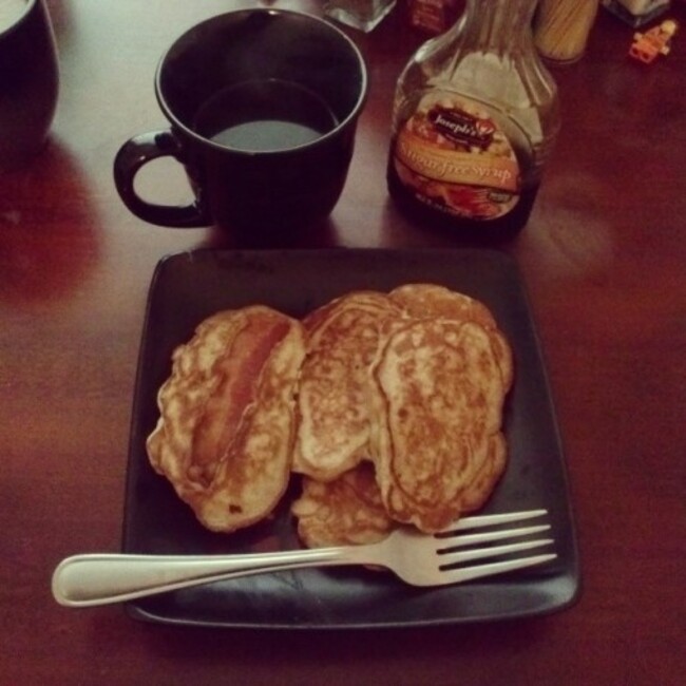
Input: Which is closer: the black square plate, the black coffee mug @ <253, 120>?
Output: the black square plate
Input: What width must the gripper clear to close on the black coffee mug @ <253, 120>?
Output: That'd be about 0.104m.
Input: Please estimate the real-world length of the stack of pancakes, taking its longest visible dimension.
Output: I make the stack of pancakes about 0.147m.
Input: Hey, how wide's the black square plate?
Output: About 0.192m, judging by the image.
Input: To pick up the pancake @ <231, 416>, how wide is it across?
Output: It's about 0.057m across.
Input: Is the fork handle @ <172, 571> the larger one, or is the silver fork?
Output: The bigger one is the silver fork.
